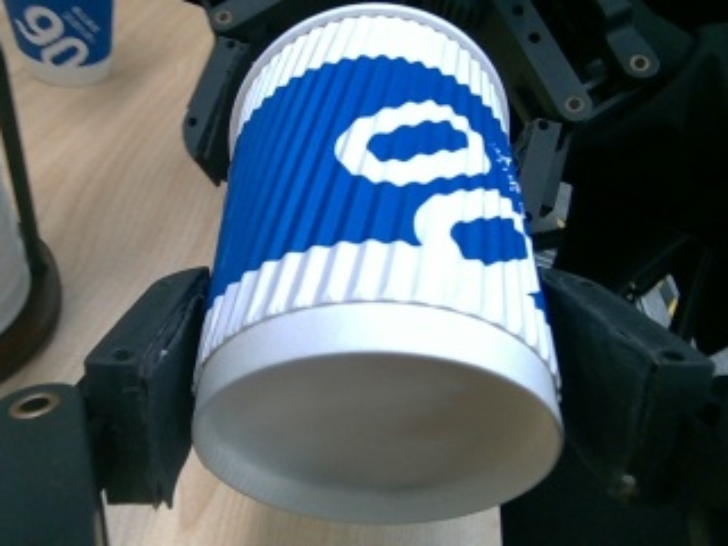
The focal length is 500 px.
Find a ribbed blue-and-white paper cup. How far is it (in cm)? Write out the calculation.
Pixel: (378, 417)
Edge pixels: (217, 263), (533, 263)
Span in pixels = 533 - 217 = 316 px
Real span ≈ 4.7 cm
Depth = focal length · real span / span in pixels = 500 · 4.7 / 316 = 7.4 cm
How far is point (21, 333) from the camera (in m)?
0.21
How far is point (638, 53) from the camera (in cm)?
13.7
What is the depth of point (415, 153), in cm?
7.4
